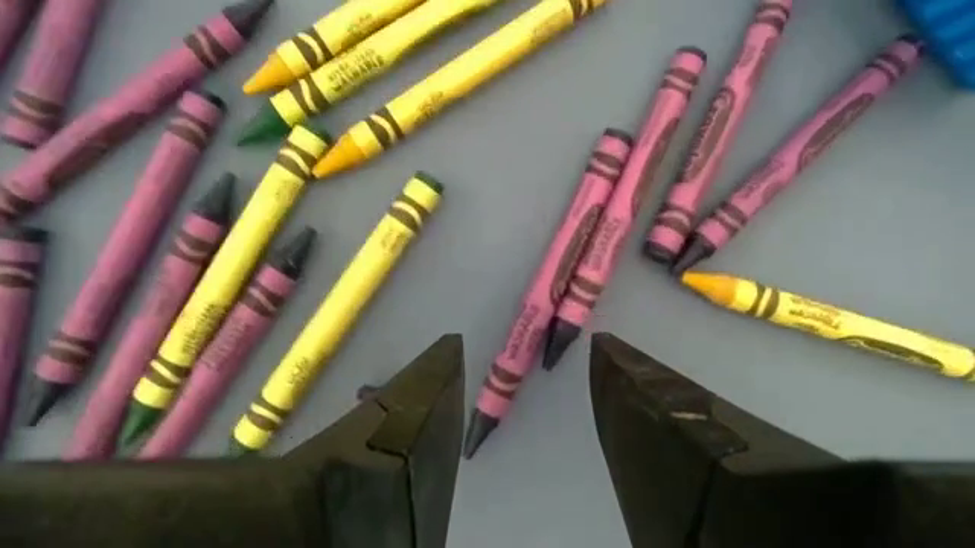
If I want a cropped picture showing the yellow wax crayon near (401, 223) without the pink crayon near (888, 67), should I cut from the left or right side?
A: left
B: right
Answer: B
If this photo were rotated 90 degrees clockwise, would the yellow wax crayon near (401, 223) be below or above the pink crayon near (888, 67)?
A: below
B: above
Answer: B
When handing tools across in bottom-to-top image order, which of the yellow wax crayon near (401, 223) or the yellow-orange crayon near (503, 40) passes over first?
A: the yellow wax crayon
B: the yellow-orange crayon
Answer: A
